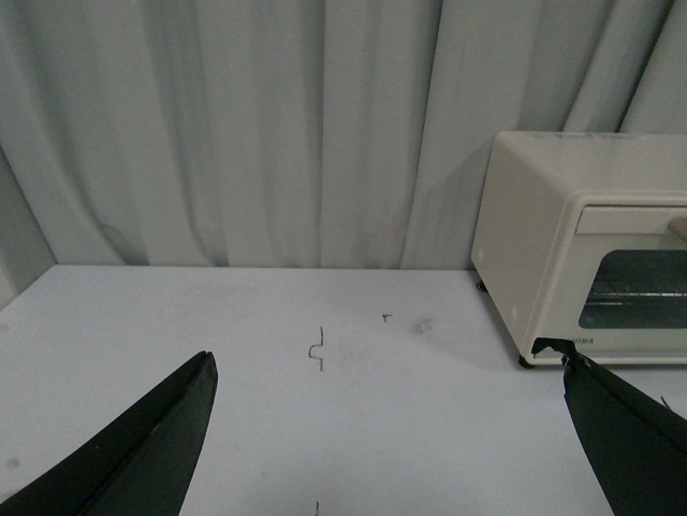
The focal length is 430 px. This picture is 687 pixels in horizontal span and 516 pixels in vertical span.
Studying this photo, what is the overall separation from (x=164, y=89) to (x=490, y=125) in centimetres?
36.2

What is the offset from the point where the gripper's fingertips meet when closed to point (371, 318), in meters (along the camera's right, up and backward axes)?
(0.026, -0.045, -0.419)

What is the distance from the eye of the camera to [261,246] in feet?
1.886

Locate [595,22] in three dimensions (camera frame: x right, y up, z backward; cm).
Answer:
(26.2, 25.2, -44.2)

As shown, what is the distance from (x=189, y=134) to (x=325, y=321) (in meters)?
0.269

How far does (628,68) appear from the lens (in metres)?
0.461

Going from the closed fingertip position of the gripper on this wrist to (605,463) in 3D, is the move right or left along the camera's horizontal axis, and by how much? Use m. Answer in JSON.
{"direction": "right", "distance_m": 0.044}

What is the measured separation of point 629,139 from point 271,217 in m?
0.426

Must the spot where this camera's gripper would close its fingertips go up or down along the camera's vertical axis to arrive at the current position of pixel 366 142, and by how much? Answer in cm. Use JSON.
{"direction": "up", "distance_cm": 16.1}

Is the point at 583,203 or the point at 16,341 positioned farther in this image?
the point at 16,341

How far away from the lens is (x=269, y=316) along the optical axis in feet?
1.702

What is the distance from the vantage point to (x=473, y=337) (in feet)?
1.628

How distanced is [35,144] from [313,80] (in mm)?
328

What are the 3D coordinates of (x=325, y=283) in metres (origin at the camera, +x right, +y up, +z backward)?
(-0.023, -0.026, -0.581)

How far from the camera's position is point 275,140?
1.612ft

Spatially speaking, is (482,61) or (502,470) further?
(482,61)

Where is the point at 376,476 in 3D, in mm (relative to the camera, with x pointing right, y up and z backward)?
(27, -172, -345)

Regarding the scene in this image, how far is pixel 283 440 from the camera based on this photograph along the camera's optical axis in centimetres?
37.1

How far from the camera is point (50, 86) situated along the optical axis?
464mm

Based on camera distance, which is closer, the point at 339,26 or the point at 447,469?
the point at 447,469

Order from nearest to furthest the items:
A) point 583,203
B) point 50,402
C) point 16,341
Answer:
point 583,203
point 50,402
point 16,341

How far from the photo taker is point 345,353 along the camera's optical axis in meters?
0.469

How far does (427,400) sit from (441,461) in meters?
0.065

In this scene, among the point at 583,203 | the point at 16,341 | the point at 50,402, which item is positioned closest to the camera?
the point at 583,203

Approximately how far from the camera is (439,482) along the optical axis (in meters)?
0.344

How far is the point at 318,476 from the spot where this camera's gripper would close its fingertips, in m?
0.286

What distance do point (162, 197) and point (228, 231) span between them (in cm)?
8.9
